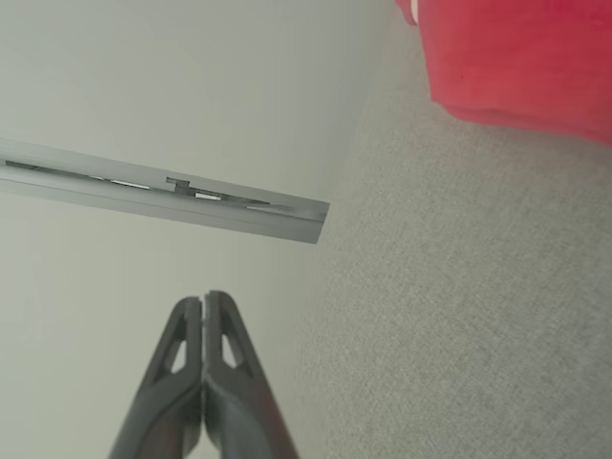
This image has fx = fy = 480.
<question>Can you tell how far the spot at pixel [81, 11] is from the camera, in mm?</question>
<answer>The z-distance from the camera to the spot at pixel [81, 11] is 454 millimeters.</answer>
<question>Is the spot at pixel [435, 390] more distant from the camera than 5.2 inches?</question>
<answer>Yes</answer>
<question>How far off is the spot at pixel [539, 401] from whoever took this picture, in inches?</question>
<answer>The spot at pixel [539, 401] has a depth from the camera of 7.4 inches.</answer>
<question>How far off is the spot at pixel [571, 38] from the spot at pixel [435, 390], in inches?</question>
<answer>The direct distance between the spot at pixel [435, 390] and the spot at pixel [571, 38] works out to 6.1 inches.</answer>
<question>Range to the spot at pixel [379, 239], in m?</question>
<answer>The estimated depth of the spot at pixel [379, 239] from the camera is 0.324 meters.</answer>
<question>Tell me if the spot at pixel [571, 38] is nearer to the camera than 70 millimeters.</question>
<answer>No</answer>
